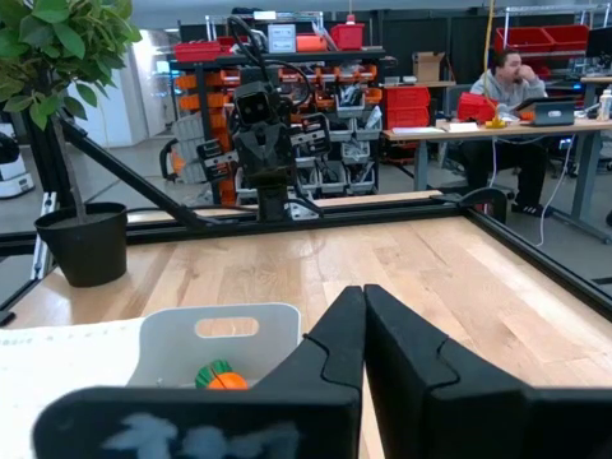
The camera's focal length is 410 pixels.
The distance between the lens and pixel (588, 235) is 8.3 feet.
The real-world distance between pixel (523, 298) and pixel (466, 128) is approximately 6.2 feet.
Checking pixel (579, 35) against pixel (112, 208), the one with less depth is pixel (112, 208).
In this photo, of pixel (491, 177) and pixel (466, 128), the more distant one is pixel (491, 177).
Pixel (491, 177) lies at a distance from pixel (175, 353) of about 8.5 feet.
